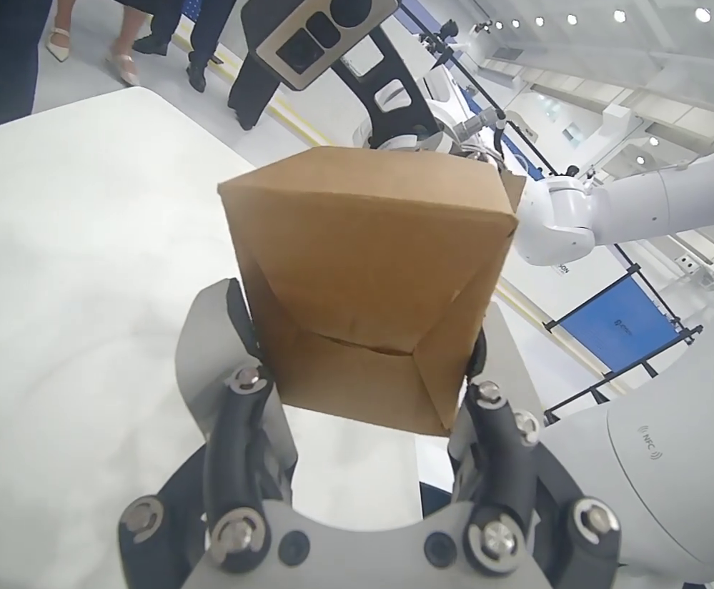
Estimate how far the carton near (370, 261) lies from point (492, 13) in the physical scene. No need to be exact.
6874 mm
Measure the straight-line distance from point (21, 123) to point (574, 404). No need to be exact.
3316 mm
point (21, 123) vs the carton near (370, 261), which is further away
point (21, 123)
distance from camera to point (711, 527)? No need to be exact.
277 mm
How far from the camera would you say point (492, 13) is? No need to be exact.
5062 mm
